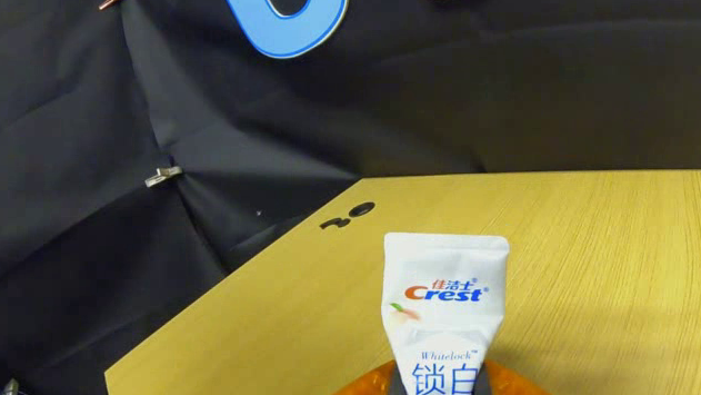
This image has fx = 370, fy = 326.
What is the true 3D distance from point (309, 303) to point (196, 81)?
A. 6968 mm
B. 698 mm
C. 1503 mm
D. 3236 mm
B
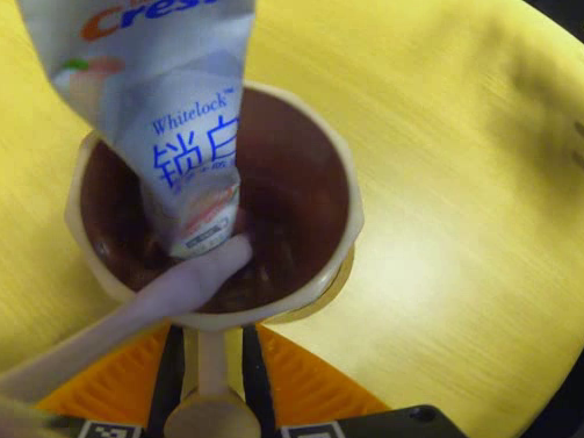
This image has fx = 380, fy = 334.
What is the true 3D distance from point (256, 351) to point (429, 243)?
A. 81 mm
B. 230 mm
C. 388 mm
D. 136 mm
D
